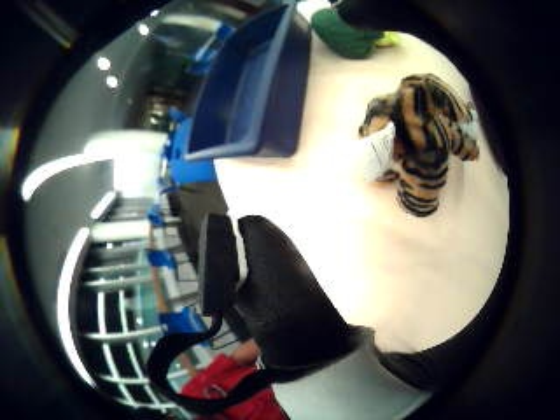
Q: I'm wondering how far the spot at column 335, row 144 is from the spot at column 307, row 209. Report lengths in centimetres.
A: about 9.2 centimeters
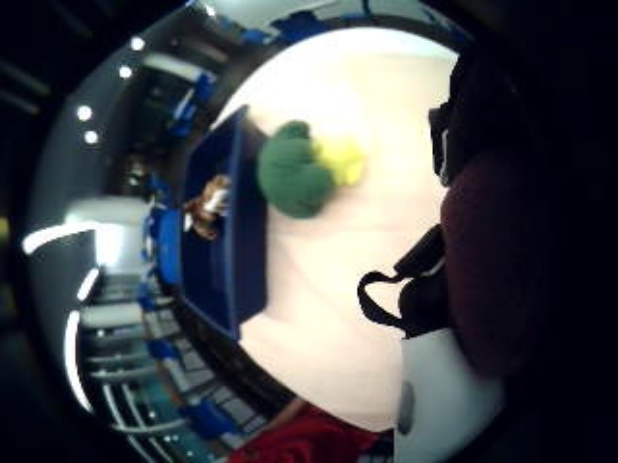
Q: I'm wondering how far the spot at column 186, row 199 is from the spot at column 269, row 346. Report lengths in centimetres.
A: about 40.1 centimeters
